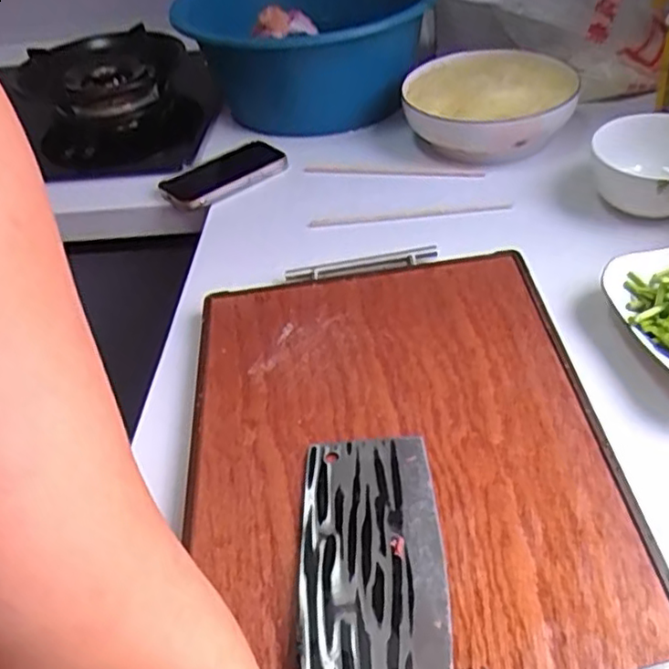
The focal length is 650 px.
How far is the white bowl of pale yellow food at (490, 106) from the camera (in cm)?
77.7
